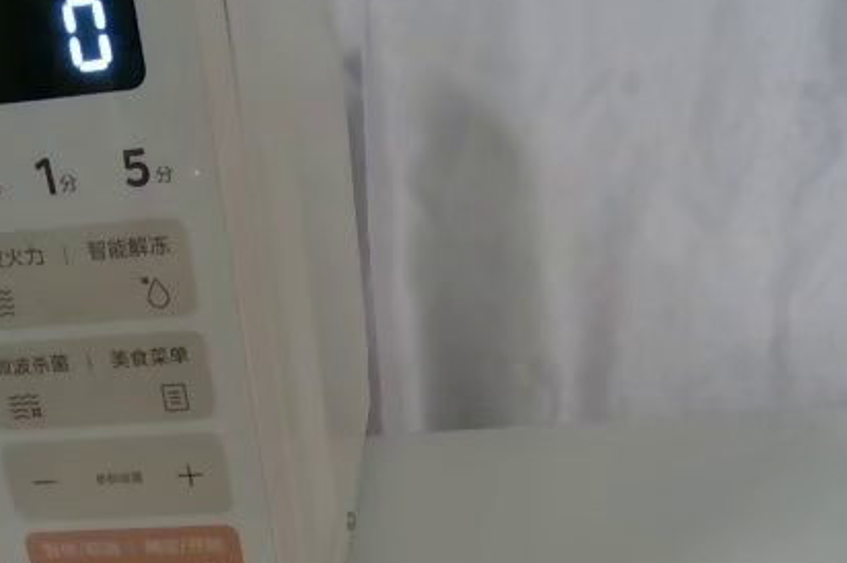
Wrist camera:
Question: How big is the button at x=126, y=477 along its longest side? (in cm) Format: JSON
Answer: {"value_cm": 5.7}

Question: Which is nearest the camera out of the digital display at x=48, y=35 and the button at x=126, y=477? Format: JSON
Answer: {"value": "digital display"}

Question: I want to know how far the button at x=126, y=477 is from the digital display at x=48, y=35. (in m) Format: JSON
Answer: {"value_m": 0.104}

